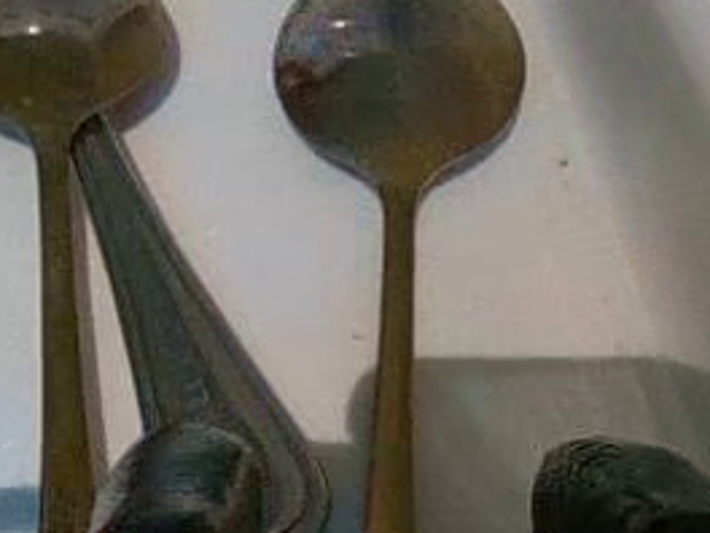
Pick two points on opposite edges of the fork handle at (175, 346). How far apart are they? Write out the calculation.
Real span ≈ 1.5 cm
Opposite edges: (133, 372), (223, 317)
Apparent span = √((223 - 133)² + (372 - 317)²) = 105 px
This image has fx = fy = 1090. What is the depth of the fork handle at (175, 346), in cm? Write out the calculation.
Depth = focal length × real span / apparent span = 1090 × 1.5 / 105 = 15.6 cm
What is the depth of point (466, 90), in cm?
18.0
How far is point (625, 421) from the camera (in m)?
0.146
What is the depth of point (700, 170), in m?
0.143
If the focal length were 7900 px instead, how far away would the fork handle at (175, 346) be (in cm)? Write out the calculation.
Depth = focal length × real span / apparent span = 7900 × 1.5 / 105 = 112.9 cm
